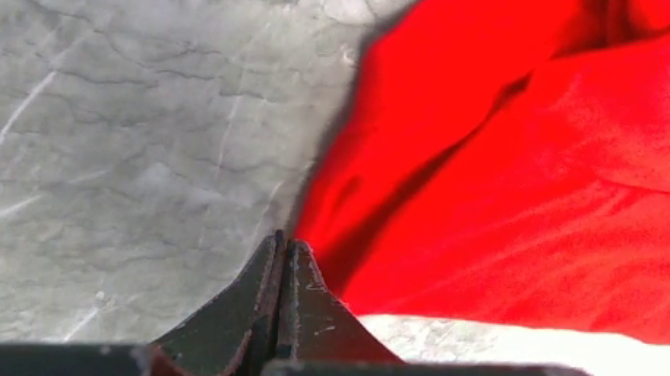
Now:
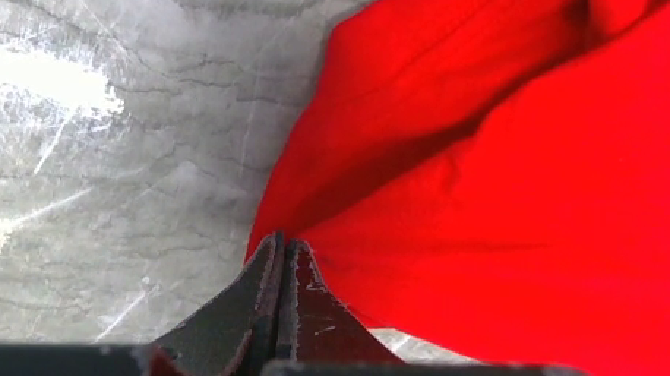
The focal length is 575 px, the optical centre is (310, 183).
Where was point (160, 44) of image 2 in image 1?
[137, 28]
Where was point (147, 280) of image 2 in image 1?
[101, 295]
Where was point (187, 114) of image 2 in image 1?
[163, 110]
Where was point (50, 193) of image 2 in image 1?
out of view
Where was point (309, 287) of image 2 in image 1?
on the gripper
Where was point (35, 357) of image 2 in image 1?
on the gripper
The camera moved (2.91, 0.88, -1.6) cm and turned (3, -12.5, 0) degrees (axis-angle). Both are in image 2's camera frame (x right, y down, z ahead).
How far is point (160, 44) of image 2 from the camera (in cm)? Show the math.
Match in image 1: (137, 28)
Lens distortion: small
With the camera's turn undone = (137, 28) rotated by (-3, 12.5, 0) degrees = (269, 65)
Shift in x = 269 − 160 = 109 px
Pixels from centre = 269 − 310 = -41 px
Depth = (focal length × move right − pixels from centre × move ahead) / shift = (575 × 2.91 − (-41) × (-1.6)) / 109 = (1673.25 − 65.6) / 109 = 1607.65 / 109 = 14.7 cm
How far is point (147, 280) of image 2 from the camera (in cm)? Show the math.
Match in image 1: (101, 295)
Lens distortion: small
With the camera's turn undone = (101, 295) rotated by (-3, 12.5, 0) degrees = (233, 320)
Shift in x = 233 − 147 = 86 px
Pixels from centre = 233 − 310 = -77 px
Depth = (focal length × move right − pixels from centre × move ahead) / shift = (575 × 2.91 − (-77) × (-1.6)) / 86 = (1673.25 − 123.2) / 86 = 1550.05 / 86 = 18.0 cm
